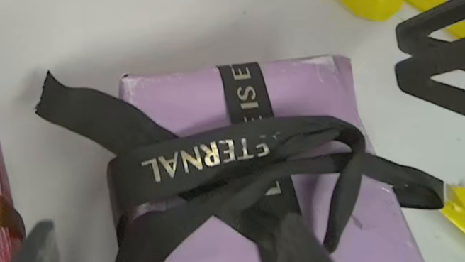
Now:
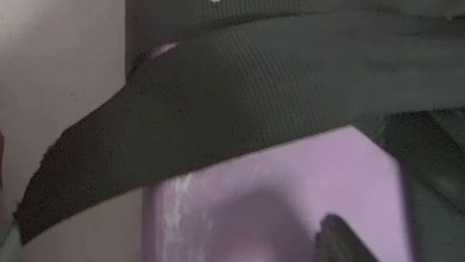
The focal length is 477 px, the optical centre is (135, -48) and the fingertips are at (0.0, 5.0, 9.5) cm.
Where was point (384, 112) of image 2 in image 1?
[239, 208]
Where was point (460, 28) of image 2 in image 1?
[277, 166]
